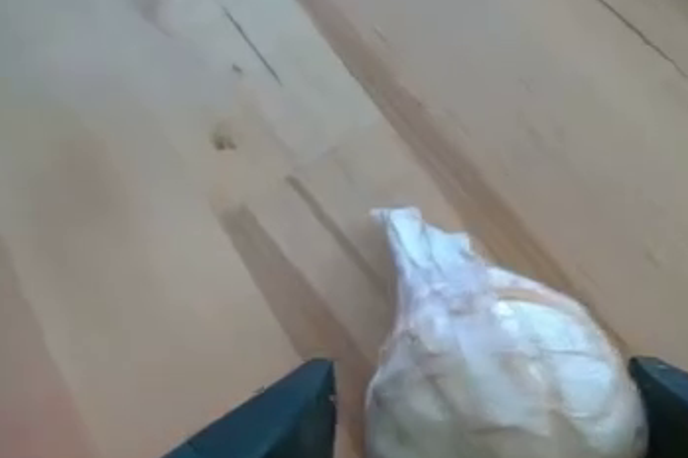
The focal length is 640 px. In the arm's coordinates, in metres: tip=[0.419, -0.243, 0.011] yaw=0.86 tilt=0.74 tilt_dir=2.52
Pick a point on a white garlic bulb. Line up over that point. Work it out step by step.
White garlic bulb: at (507, 435)
Where the gripper would land: (497, 384)
Error right in the image ≈ 0.001 m
Error up in the image ≈ -0.011 m
Image right, in the arm's axes = (cos(yaw), sin(yaw)) = (cos(0.86), sin(0.86)) = (0.652, 0.758)
Image up, in the arm's axes = (-sin(yaw), cos(yaw)) = (-0.758, 0.652)
Move = error right × image right + error up × image up = 0.001 × (0.652, 0.758) + (-0.011) × (-0.758, 0.652) = (0.009, -0.006) m
Target = tip + move = (0.419, -0.243) + (0.009, -0.006) = (0.428, -0.249) m
Distance to move = √(0.009² + (-0.006)²) = 0.011 m
Already lined up (within 0.02 m)? 0.011 < 0.02, so yes
